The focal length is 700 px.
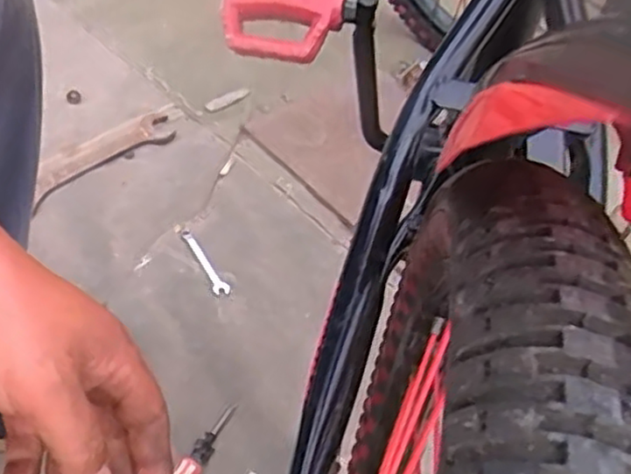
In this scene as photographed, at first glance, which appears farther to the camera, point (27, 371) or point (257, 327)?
point (257, 327)

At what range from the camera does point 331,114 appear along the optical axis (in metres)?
0.996

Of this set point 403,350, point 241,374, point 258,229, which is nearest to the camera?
point 403,350

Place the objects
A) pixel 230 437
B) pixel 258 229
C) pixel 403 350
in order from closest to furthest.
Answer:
pixel 403 350
pixel 230 437
pixel 258 229

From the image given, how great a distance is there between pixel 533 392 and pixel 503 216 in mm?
74

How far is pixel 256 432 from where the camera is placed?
66.5 cm

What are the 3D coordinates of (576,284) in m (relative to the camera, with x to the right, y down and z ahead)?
(0.065, 0.012, 0.189)

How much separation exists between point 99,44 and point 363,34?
0.694m

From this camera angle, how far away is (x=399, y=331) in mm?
492

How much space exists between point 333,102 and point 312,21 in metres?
0.537

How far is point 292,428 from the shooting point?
2.310 ft

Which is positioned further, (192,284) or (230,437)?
(192,284)

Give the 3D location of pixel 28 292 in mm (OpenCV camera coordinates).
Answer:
(-120, 23, 278)

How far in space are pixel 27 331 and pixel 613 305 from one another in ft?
0.680

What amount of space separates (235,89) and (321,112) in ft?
0.423

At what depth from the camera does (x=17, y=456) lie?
12.60 inches

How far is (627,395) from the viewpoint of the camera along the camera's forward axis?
0.164 m

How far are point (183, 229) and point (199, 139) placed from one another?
0.520 ft

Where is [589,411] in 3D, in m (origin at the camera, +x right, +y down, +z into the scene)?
(0.058, 0.038, 0.159)

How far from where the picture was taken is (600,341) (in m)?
0.174

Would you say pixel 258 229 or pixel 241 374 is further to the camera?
pixel 258 229

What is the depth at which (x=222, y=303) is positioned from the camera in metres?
0.769

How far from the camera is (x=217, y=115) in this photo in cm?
97.5
